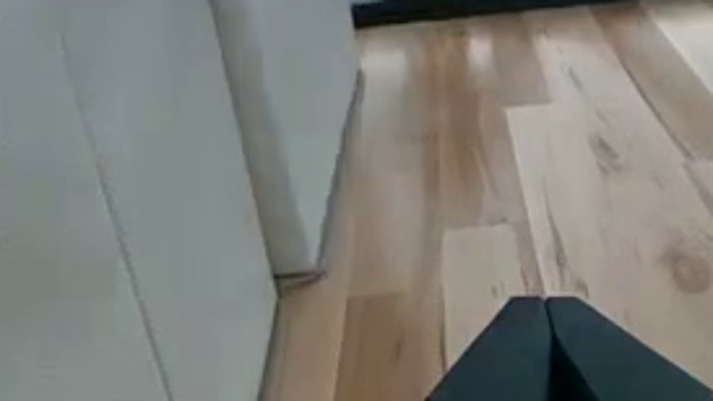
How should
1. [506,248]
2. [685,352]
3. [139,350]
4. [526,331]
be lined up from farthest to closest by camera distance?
[506,248]
[685,352]
[139,350]
[526,331]

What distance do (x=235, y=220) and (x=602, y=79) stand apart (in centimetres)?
33.1

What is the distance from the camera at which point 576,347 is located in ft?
0.279

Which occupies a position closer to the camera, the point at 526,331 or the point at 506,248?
the point at 526,331

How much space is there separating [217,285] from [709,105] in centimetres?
34.9

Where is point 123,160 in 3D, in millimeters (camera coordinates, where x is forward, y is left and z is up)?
(226, 58, 10)

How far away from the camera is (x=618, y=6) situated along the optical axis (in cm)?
70.1

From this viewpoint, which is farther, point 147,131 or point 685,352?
point 685,352

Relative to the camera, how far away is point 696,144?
1.519 ft

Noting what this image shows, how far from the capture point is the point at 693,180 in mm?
429

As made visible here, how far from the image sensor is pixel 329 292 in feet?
1.298

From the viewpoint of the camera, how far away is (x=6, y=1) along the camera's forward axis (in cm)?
17.5

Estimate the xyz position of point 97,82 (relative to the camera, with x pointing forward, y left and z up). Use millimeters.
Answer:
(216, 62, 29)

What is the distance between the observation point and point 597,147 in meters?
0.479

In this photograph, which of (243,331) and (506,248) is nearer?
(243,331)

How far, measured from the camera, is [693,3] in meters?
0.681

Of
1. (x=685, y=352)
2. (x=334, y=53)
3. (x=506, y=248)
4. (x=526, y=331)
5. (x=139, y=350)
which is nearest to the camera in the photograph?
(x=526, y=331)

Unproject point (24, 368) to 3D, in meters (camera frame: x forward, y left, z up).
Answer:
(0.169, 0.062, -0.032)

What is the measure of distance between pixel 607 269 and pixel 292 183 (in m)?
0.148

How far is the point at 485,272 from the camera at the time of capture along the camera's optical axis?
38.9cm

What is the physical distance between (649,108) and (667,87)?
0.036m

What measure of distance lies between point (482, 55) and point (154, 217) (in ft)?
1.428

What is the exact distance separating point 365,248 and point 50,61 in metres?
0.250
